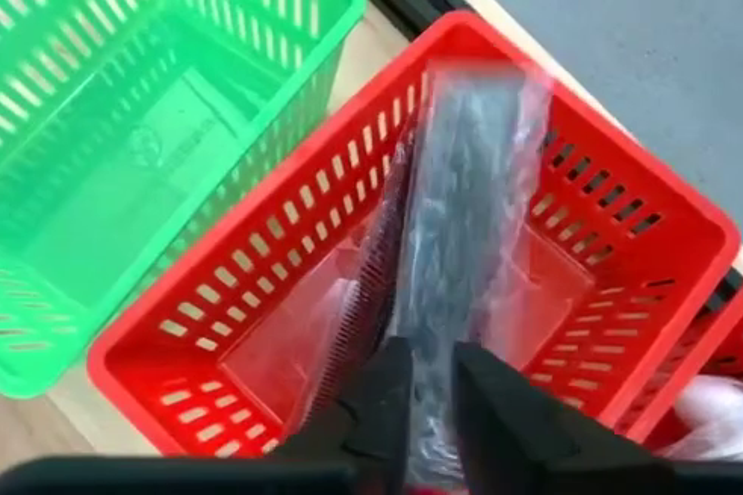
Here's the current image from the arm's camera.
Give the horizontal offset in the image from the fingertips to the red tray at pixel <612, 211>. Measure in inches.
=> 2.6 in right
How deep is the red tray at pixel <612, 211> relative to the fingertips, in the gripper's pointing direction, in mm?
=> approx. 66 mm
